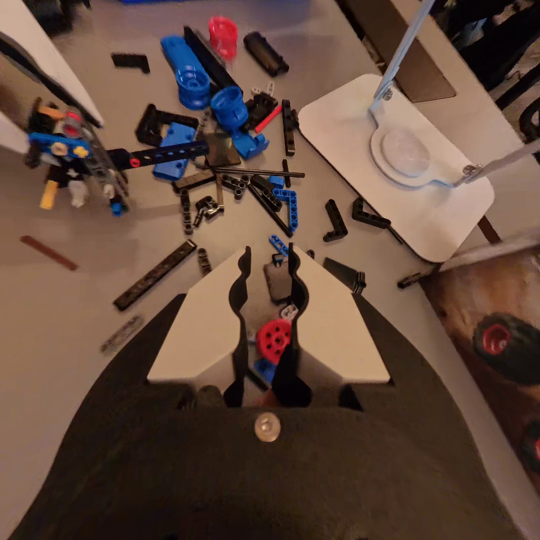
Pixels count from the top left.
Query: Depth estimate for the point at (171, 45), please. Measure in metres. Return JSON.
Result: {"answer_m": 0.233}
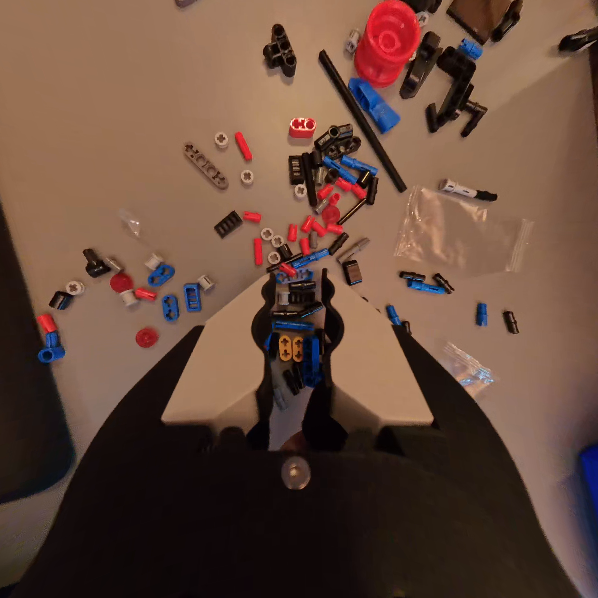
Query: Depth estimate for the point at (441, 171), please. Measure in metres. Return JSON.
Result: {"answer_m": 0.167}
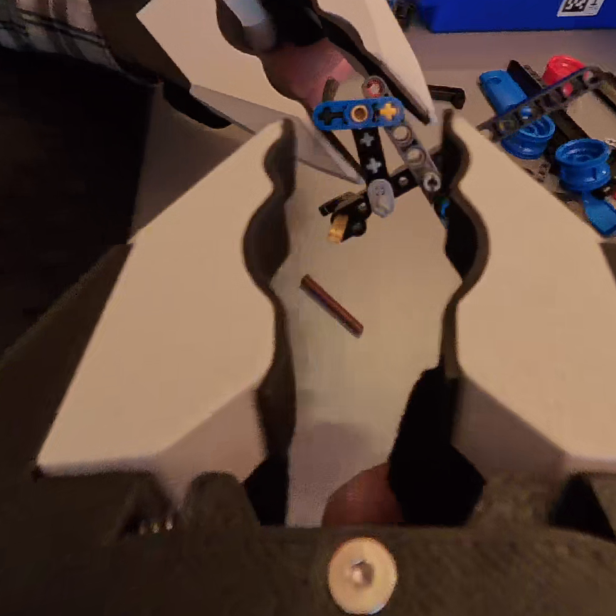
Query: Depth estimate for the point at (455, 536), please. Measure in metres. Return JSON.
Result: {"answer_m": 0.057}
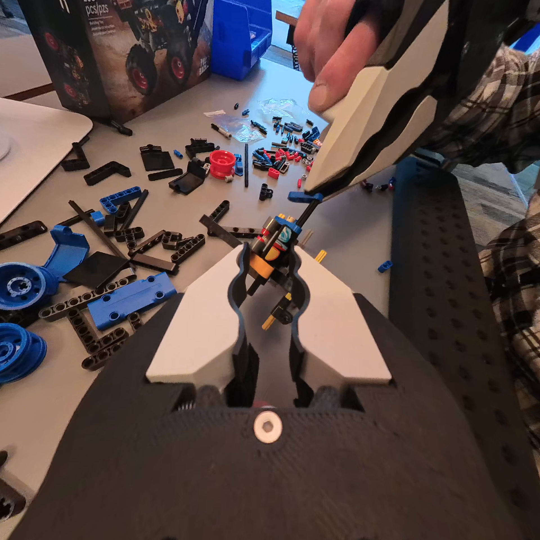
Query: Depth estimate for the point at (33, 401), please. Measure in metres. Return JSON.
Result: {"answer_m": 0.134}
